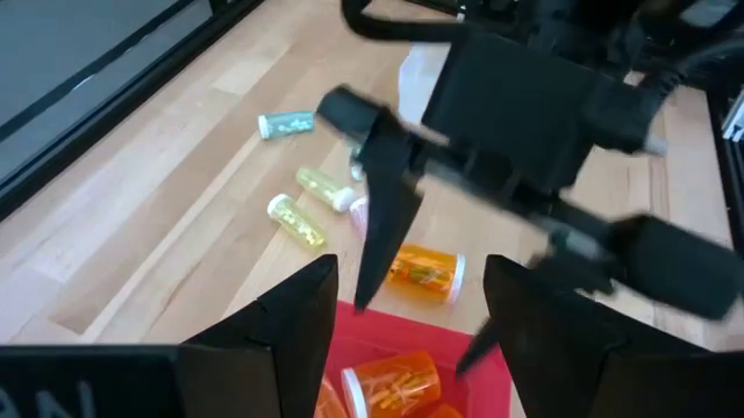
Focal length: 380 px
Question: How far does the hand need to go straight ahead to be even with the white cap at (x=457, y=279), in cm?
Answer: Approximately 19.0 cm.

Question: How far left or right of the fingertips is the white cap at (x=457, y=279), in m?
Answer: 0.060 m to the right.

